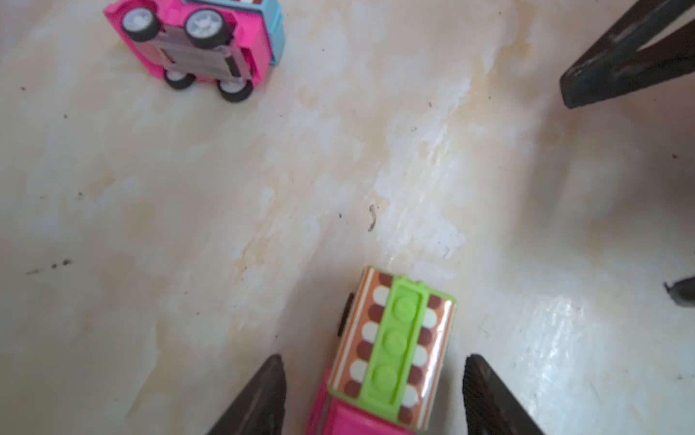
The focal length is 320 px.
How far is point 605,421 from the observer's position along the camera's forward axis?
0.103m

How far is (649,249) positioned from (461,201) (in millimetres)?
71

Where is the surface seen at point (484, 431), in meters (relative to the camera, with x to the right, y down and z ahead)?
(0.036, 0.052, 0.087)

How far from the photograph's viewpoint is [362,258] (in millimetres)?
116

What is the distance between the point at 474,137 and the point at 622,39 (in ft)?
0.171

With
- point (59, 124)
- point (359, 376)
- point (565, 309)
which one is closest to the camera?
point (359, 376)

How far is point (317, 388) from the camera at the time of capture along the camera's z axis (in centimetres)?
11.0

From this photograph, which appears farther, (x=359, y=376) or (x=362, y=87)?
(x=362, y=87)

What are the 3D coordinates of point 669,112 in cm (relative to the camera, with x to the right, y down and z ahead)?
(13.4, -4.1, 12.0)

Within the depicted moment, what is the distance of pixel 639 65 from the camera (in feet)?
0.305

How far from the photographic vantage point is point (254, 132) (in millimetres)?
127

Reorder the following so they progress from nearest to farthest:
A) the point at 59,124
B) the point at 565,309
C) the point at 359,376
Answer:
the point at 359,376, the point at 565,309, the point at 59,124

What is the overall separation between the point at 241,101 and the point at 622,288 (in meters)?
0.156

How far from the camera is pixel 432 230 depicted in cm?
11.6

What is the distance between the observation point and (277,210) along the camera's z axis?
121mm

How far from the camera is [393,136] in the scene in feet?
0.404

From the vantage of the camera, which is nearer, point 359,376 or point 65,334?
point 359,376

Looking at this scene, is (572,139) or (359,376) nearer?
(359,376)

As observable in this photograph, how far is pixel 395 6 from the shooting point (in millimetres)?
134

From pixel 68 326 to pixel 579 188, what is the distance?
7.21 inches

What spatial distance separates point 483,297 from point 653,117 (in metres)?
0.102

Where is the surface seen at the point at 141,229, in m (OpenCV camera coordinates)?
(-0.072, 0.003, 0.122)

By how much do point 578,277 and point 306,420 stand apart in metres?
0.102
